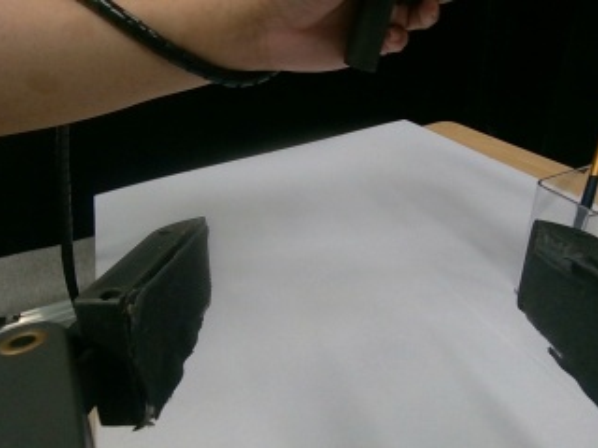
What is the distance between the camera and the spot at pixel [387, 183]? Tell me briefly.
The spot at pixel [387, 183] sits 0.505 m from the camera.

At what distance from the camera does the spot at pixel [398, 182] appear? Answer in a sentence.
The range from the camera to the spot at pixel [398, 182] is 0.508 m.

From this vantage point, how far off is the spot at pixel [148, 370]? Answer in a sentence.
From where the picture was taken, the spot at pixel [148, 370] is about 0.070 m away.

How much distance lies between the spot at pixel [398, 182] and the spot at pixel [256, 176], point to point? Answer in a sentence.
A string stretched from the spot at pixel [398, 182] to the spot at pixel [256, 176] would measure 0.194 m.

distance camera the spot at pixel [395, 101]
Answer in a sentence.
The camera is separated from the spot at pixel [395, 101] by 1.316 m.

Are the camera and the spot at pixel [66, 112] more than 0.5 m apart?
nope

